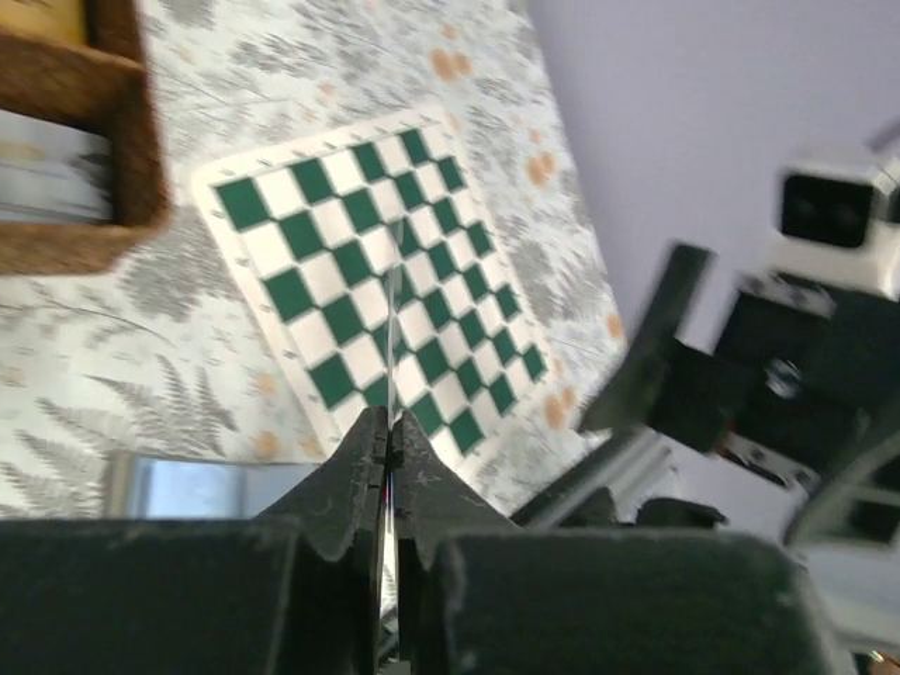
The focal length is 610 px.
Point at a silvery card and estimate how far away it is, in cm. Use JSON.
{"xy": [6, 161], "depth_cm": 32.4}
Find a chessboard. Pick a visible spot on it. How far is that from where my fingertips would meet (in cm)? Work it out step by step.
Where the fingertips would meet: pixel (387, 420), depth ≈ 14.9 cm
Chessboard: pixel (346, 214), depth ≈ 51.2 cm
Forward = object depth - fingertip depth = 51.2 - 14.9 = 36.3 cm
Right of the fingertips ≈ -4.0 cm
Down from the fingertips ≈ -12.8 cm
Total distance = sqrt(forward^2 + right^2 + down^2) = sqrt(36.3^2 + (-4.0)^2 + (-12.8)^2) = 38.7 cm
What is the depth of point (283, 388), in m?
0.438
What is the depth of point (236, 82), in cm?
46.1
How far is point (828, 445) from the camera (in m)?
0.283
